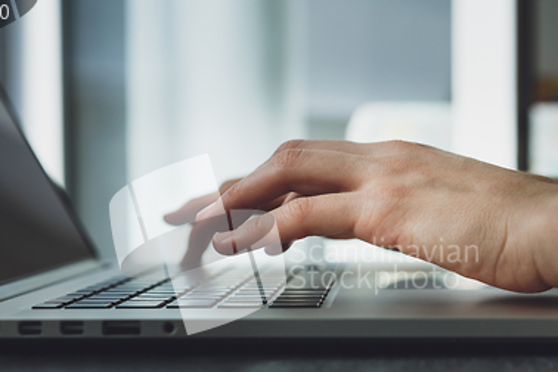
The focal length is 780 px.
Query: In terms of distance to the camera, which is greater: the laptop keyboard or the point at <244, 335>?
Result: the laptop keyboard
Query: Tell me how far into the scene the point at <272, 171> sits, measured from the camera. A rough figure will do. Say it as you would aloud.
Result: thirty-one centimetres
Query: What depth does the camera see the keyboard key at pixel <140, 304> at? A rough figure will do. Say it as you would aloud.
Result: twenty-five centimetres
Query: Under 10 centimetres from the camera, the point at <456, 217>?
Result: no
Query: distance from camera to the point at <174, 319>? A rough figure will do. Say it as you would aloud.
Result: twenty-three centimetres
